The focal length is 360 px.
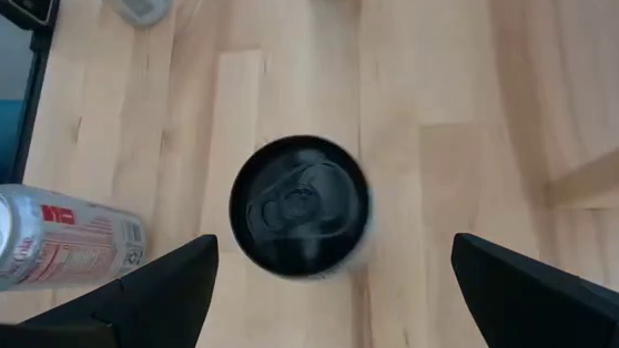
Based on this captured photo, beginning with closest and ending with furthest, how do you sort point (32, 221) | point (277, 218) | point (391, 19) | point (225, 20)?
point (277, 218)
point (32, 221)
point (391, 19)
point (225, 20)

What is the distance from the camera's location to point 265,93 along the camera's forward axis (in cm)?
32.5

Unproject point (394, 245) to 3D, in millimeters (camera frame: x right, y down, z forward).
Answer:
(65, 55, 273)

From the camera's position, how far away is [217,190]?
30.8 cm

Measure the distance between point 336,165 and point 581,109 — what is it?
0.247 metres

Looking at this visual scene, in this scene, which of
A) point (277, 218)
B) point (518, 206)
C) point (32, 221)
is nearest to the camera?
point (277, 218)

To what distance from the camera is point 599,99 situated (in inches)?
10.85

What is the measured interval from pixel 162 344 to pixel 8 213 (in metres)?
0.182

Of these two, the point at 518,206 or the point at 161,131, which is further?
the point at 161,131

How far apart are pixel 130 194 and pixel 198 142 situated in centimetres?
7.7

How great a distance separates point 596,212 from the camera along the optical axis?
254 mm

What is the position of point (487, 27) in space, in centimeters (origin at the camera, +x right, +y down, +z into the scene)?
(15.0, -12.3, 30.6)

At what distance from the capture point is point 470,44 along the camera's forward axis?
0.304m

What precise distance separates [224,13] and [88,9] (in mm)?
160

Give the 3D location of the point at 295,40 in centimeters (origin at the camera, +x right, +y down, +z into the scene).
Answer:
(-1.3, -12.2, 33.4)

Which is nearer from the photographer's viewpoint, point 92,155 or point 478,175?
point 478,175

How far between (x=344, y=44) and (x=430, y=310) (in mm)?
232

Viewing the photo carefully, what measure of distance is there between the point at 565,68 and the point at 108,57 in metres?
0.417

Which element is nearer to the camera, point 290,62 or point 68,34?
point 290,62

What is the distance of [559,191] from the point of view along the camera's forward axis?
10.23 inches

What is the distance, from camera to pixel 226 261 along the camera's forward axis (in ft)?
0.953

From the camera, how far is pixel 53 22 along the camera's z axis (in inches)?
15.36

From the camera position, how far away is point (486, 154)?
10.98 inches
